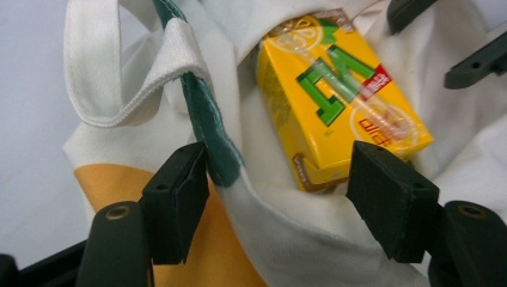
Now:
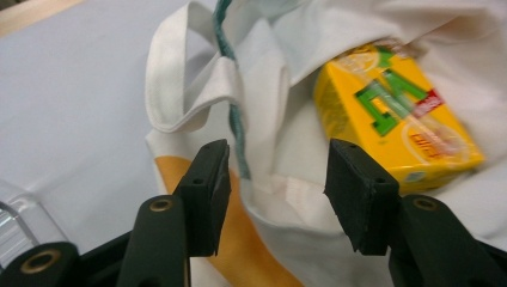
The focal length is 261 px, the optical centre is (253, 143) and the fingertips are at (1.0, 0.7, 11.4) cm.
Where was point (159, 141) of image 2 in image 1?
[82, 148]
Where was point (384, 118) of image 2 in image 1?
[330, 104]
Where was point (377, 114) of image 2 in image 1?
[322, 99]
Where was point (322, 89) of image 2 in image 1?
[263, 73]
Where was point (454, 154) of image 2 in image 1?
[404, 138]
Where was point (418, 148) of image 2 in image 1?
[367, 135]
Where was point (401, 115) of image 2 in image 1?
[347, 98]
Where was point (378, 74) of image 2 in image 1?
[322, 52]
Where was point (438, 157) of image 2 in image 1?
[387, 143]
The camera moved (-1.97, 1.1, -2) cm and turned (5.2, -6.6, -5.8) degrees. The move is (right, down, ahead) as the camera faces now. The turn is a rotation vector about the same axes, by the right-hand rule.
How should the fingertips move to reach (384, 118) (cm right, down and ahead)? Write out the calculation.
In image 1: (330, 104)
Lens distortion: small
Without the rotation = (330, 104) rotated by (-5.2, 6.6, 5.8) degrees = (366, 137)
Shift in y = 137 - 118 = 19 px
Pixels from centre = 137 - 143 = -6 px
Depth = (focal length · move down - pixels from centre · move ahead) / shift = (261 · 1.1 - (-6) · (-2)) / 19 = (287.1 - 12) / 19 = 275.1 / 19 = 14.5 cm
Right of the camera = (x - centre x) · depth / focal length = (384 - 253) · 14.5 / 261 = 7.3 cm
Down from the camera = (y - centre y) · depth / focal length = (118 - 143) · 14.5 / 261 = -1.4 cm
From the fingertips = (right, down, depth) - fingertips = (7.3, -1.4, 14.5) - (1.0, 0.7, 11.4) = (6.3, -2.1, 3.1) cm
Would the fingertips close on that exact spot? no
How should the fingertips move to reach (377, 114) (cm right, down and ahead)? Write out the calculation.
In image 1: (322, 99)
Lens distortion: small
Without the rotation = (322, 99) rotated by (-5.2, 6.6, 5.8) degrees = (357, 131)
Shift in x = 357 - 377 = -20 px
Pixels from centre = 357 - 253 = 104 px
Depth = (focal length · move right - pixels from centre · move ahead) / shift = (261 · (-1.97) - 104 · (-2)) / (-20) = (-514.17 - (-208)) / (-20) = -306.17 / (-20) = 15.3 cm
Right of the camera = (x - centre x) · depth / focal length = (377 - 253) · 15.3 / 261 = 7.3 cm
Down from the camera = (y - centre y) · depth / focal length = (114 - 143) · 15.3 / 261 = -1.7 cm
From the fingertips = (right, down, depth) - fingertips = (7.3, -1.7, 15.3) - (1.0, 0.7, 11.4) = (6.3, -2.4, 3.9) cm
Would the fingertips close on that exact spot? no
